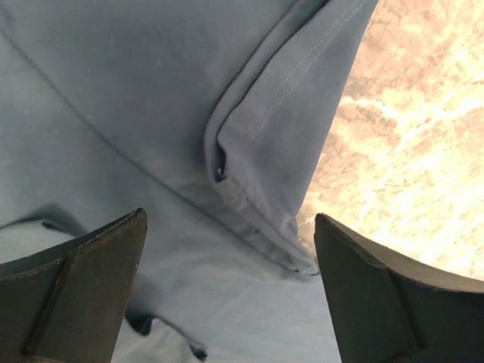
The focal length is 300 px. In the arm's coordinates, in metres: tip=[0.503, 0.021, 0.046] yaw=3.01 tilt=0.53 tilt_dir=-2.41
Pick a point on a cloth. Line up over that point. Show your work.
Cloth: pixel (185, 110)
Where the gripper would land: (213, 190)
Gap right in the picture ~ -0.013 m
Gap up in the picture ~ 0.049 m
Picture right, in the arm's axes = (cos(yaw), sin(yaw)) = (cos(3.01), sin(3.01)) = (-0.991, 0.131)
Picture up, in the arm's axes = (-sin(yaw), cos(yaw)) = (-0.131, -0.991)
Move = gap right * picture right + gap up * picture up = -0.013 * (-0.991, 0.131) + 0.049 * (-0.131, -0.991) = (0.006, -0.050) m
New position = tip + move = (0.503, 0.021) + (0.006, -0.050) = (0.509, -0.029) m
Length of the move = sqrt(0.006**2 + (-0.050)**2) = 0.050 m
Lined up before the move (within 0.02 m)? 0.050 >= 0.02, so no
